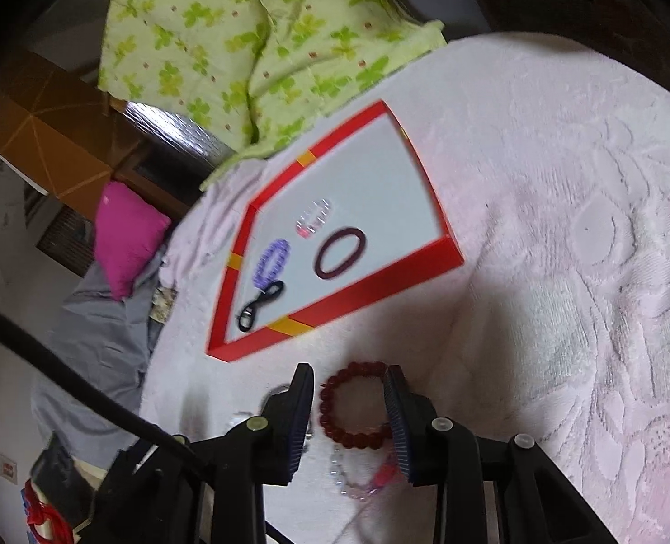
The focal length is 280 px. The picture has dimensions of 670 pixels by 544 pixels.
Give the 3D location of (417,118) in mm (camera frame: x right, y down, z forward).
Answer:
(95, -184, 283)

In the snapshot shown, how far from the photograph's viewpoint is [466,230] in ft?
0.569

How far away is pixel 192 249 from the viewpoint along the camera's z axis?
2.141 feet

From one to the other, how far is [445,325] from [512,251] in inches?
2.40

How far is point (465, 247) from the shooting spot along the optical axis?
167 millimetres

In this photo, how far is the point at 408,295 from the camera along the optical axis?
0.175 m

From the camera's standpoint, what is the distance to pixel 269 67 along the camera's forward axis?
0.639 metres

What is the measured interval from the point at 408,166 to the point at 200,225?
55.7 centimetres

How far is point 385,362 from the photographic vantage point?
16.1 cm

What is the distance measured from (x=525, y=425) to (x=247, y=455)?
0.382 ft

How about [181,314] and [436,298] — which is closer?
[436,298]

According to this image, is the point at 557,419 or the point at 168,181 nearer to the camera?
the point at 557,419

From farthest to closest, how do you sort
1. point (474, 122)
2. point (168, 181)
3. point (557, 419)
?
1. point (168, 181)
2. point (474, 122)
3. point (557, 419)

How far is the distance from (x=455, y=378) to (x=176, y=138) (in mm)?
1221

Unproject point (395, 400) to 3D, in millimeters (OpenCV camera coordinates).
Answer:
(21, 45, 89)

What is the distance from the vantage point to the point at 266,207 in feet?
1.404

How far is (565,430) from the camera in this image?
7.5 cm

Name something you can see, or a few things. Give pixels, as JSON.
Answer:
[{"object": "red bead bracelet", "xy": [327, 414]}, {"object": "black cable", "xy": [70, 378]}]
